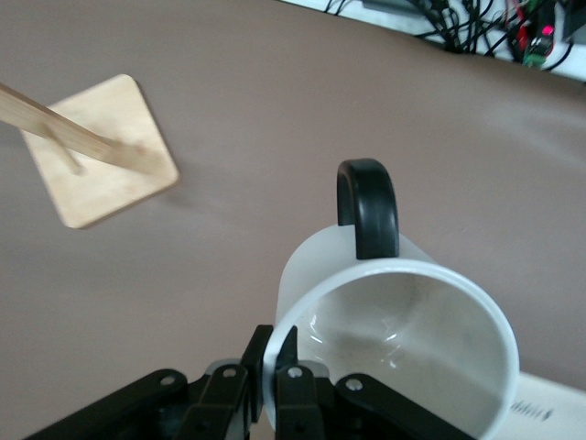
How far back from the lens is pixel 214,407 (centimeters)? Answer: About 9.2 centimeters.
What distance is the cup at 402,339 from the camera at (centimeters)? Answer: About 19.4 centimeters.
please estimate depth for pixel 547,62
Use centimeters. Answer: About 50.8 centimeters.
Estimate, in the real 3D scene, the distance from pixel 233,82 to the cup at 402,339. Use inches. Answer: About 16.2 inches.
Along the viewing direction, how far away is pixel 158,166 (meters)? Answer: About 0.467 meters.
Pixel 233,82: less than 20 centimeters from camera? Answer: No.
